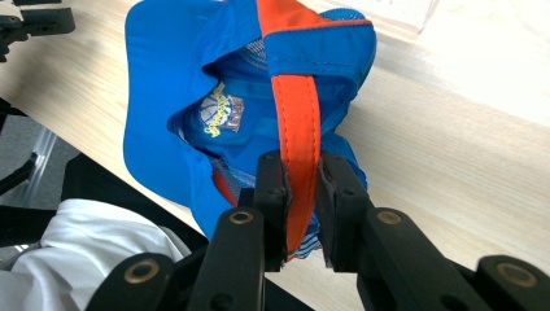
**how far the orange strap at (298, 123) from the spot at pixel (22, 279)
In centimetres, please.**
38.4 centimetres

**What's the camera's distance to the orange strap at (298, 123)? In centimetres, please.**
9.9 centimetres

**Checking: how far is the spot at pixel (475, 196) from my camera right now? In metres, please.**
0.187 metres

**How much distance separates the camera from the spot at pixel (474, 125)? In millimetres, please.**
188 millimetres

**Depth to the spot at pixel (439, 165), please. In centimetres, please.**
19.4 centimetres

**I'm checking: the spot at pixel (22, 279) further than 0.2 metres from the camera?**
yes

